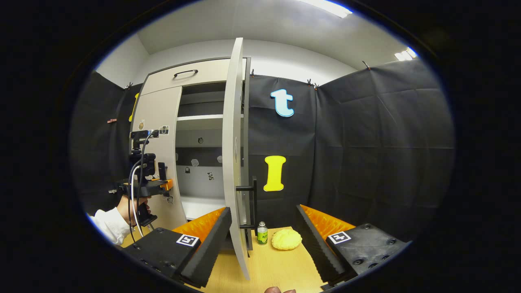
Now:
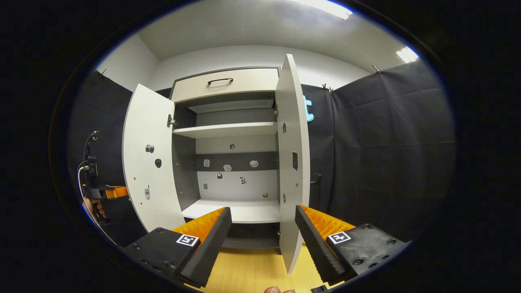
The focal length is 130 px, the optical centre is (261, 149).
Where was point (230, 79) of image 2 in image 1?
[195, 70]
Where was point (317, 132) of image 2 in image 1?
[297, 129]
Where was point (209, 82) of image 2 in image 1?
[175, 74]
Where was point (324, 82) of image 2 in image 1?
[310, 77]
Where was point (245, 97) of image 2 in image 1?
[209, 88]
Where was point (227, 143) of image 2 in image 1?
[195, 136]
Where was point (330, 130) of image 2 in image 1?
[311, 127]
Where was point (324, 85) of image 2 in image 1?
[309, 81]
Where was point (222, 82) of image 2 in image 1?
[187, 74]
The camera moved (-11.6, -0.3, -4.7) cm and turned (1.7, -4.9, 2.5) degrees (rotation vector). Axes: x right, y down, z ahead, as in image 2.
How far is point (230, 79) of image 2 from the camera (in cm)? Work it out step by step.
Match in image 1: (195, 70)
Lens distortion: too large to triangulate
Depth ≈ 45.9 cm
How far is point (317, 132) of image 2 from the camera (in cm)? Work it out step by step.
Match in image 1: (297, 129)
Lens distortion: small
Without the rotation = (297, 129) rotated by (-1.7, 4.9, -2.5) degrees = (308, 131)
Disparity in x = 308 - 317 = -9 px, too small to triangulate
Depth ≈ 99.5 cm
